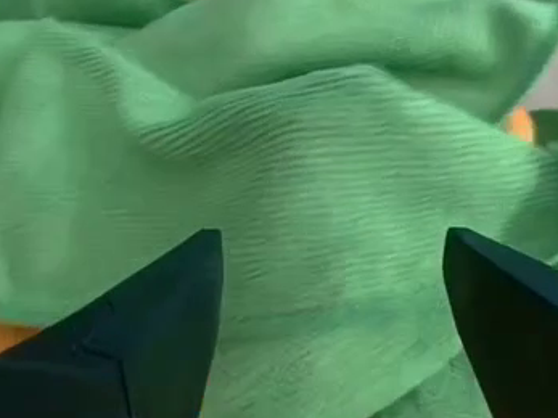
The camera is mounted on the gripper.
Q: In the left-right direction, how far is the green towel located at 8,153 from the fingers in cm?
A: 10.0 cm to the left
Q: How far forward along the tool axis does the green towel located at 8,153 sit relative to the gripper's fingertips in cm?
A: 5.8 cm
